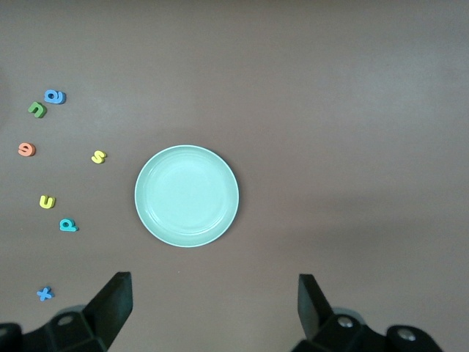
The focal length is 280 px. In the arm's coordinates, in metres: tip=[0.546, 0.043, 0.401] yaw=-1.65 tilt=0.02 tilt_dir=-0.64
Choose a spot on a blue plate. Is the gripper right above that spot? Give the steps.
Blue plate: pixel (186, 187)
Spot straight below the gripper: (226, 188)
Error right in the picture ≈ -0.079 m
Error up in the picture ≈ 0.004 m
Picture right, in the arm's axes = (cos(yaw), sin(yaw)) = (cos(-1.65), sin(-1.65)) = (-0.079, -0.997)
Picture up, in the arm's axes = (-sin(yaw), cos(yaw)) = (0.997, -0.079)
Move = error right × picture right + error up × picture up = -0.079 × (-0.079, -0.997) + 0.004 × (0.997, -0.079) = (0.010, 0.078) m
New position = tip + move = (0.546, 0.043) + (0.010, 0.078) = (0.556, 0.121) m
Length of the move = √(0.010² + 0.078²) = 0.079 m
Lined up (within 0.02 m)? 0.079 ≥ 0.02, so no
